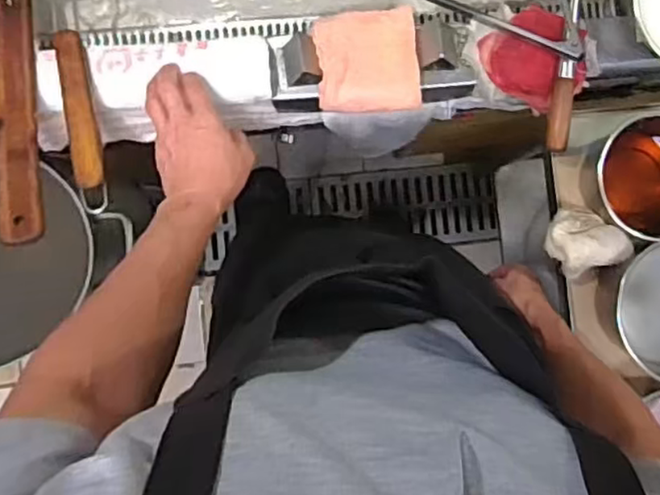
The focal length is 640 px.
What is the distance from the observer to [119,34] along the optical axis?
2.873ft

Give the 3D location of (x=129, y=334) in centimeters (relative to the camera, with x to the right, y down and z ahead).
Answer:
(-14.6, 6.3, 54.3)

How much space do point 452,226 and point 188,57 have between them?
91.6 cm

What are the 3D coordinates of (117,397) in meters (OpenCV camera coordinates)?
(-0.144, 0.103, 0.510)

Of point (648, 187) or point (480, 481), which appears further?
point (648, 187)

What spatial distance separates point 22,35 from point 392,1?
1.425 feet

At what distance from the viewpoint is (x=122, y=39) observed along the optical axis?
0.877 m

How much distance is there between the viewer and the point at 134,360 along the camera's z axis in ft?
1.755

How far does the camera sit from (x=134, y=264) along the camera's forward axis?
60.2 cm

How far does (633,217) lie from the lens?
30.22 inches

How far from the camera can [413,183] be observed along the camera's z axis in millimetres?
1548

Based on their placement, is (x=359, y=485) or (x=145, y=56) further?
(x=145, y=56)

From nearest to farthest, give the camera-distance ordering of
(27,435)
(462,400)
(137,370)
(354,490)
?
(354,490), (462,400), (27,435), (137,370)

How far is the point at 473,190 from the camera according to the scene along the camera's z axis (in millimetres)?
1522

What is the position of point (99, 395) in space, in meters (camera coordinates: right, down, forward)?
(-0.153, 0.099, 0.503)

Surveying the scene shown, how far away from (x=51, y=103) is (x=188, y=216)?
0.259 meters

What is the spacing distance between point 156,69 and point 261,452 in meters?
0.575

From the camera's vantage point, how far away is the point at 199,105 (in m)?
0.730

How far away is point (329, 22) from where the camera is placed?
0.767 metres

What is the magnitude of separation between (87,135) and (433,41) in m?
0.401

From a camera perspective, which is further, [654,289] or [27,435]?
[654,289]

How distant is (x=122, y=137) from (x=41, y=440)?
496 mm

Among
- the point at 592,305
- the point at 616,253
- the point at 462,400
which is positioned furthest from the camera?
the point at 592,305
